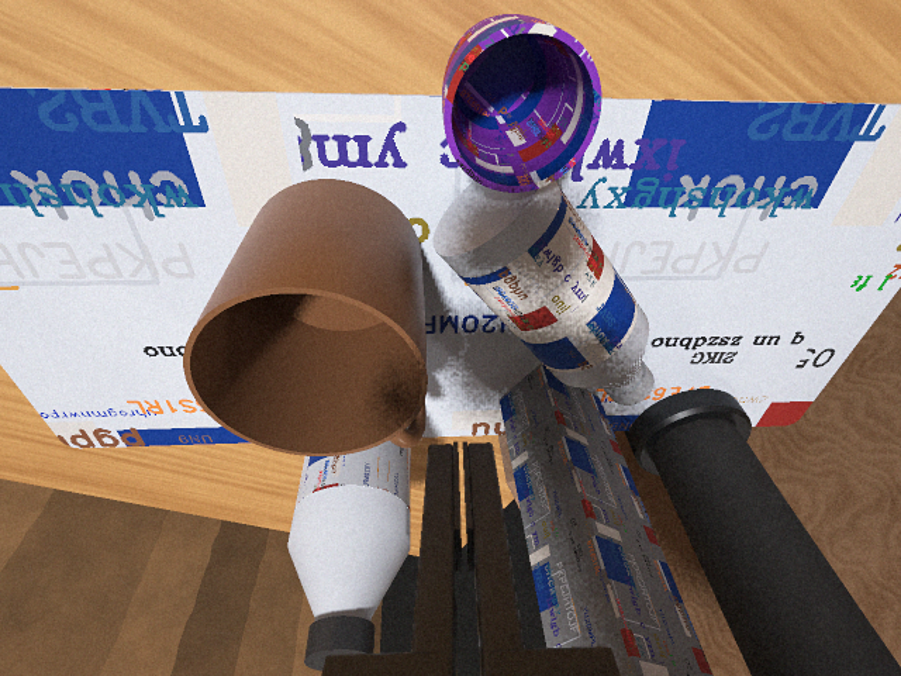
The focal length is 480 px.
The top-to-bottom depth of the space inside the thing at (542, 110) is 67 mm.
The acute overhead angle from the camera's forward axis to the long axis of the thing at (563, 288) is 34°.
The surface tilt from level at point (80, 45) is 0°.
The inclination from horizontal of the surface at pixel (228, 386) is 90°.
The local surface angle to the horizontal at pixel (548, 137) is 86°.
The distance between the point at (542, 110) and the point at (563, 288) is 77 mm.
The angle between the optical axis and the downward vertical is 40°.
